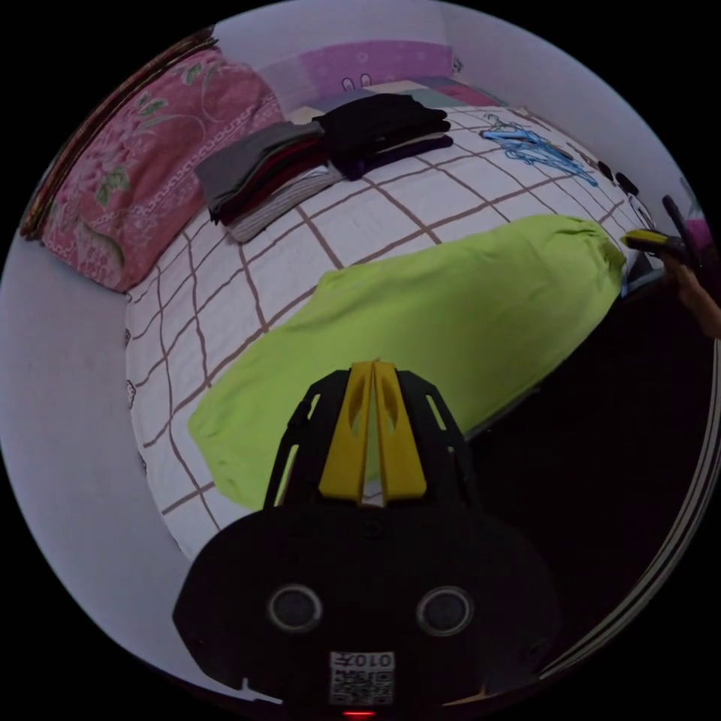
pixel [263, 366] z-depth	34.5 cm
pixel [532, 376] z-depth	28.1 cm
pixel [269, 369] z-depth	34.5 cm
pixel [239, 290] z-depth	43.1 cm
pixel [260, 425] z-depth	33.4 cm
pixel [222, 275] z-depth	45.6 cm
